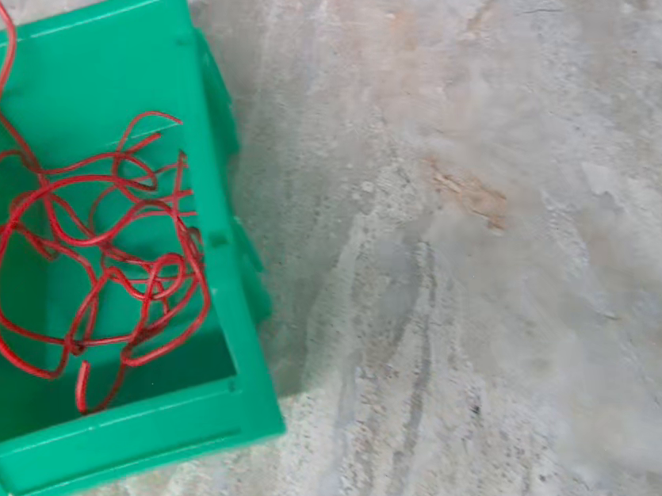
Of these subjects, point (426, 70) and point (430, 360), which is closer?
point (430, 360)

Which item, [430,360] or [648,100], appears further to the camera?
[648,100]

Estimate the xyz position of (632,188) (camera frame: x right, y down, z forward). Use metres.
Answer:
(0.145, -0.027, 0.259)

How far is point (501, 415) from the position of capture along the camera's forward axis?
0.23 meters

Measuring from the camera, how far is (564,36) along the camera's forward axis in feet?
0.97

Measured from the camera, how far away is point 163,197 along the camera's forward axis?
0.28m

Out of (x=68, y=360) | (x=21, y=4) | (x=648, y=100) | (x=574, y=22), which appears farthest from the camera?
(x=21, y=4)

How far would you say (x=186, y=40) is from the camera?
21.8 centimetres

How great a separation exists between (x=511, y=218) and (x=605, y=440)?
98 millimetres

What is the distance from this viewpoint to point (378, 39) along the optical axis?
1.018 ft

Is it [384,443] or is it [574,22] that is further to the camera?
[574,22]

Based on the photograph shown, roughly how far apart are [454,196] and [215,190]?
0.13m

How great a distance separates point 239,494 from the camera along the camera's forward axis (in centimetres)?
22.8

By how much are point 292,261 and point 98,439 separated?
11.1 cm

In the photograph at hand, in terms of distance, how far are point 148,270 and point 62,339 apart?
47 millimetres

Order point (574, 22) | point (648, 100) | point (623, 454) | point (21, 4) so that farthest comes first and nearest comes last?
point (21, 4) → point (574, 22) → point (648, 100) → point (623, 454)

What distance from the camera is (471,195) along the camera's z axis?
0.875ft

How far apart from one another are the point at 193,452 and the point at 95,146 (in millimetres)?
165

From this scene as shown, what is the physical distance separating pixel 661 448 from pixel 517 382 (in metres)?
0.06

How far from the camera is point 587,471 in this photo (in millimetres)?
217

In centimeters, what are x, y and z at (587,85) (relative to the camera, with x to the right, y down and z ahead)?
(13.6, -8.1, 28.3)

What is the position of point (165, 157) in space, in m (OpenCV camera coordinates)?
(-0.089, -0.046, 0.286)

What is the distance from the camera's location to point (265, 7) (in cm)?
33.1
